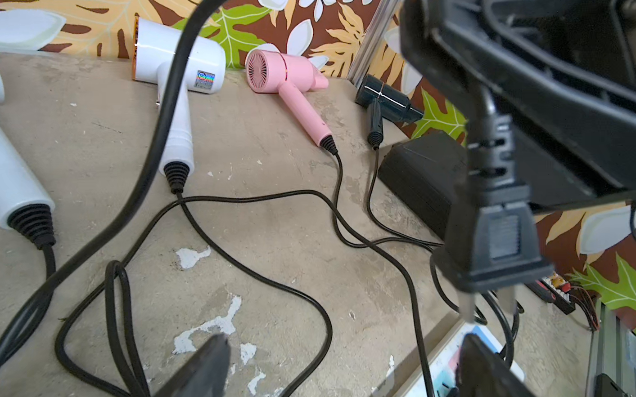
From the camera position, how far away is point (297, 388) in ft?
0.85

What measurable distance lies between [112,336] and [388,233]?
12.65 inches

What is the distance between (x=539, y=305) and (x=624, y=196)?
19.20 inches

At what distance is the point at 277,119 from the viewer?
520 millimetres

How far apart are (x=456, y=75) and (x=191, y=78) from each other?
1.444 feet

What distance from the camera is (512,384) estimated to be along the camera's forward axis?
0.228 feet

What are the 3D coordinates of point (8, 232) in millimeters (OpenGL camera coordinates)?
(-236, -23, -260)

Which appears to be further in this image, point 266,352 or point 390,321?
point 390,321

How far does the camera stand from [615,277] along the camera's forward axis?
1.725ft

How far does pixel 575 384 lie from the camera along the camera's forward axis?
38.3 cm

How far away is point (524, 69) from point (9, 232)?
1.142 ft

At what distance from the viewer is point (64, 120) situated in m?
0.35

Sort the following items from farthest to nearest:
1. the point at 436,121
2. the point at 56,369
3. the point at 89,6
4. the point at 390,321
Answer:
the point at 436,121 → the point at 89,6 → the point at 390,321 → the point at 56,369

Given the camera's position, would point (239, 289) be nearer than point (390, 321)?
Yes

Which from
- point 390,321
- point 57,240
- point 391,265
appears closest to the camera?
point 57,240

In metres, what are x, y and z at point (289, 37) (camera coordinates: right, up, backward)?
(-0.059, 0.328, -0.647)

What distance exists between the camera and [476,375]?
0.08m

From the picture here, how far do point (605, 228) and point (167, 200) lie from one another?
71.9cm

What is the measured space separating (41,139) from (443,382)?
17.44 inches

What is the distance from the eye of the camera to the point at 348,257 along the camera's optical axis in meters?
0.37

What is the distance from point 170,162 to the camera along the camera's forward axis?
33.5 cm

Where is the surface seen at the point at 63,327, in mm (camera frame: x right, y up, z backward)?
(-171, -81, -229)

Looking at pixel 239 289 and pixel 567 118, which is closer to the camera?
pixel 567 118
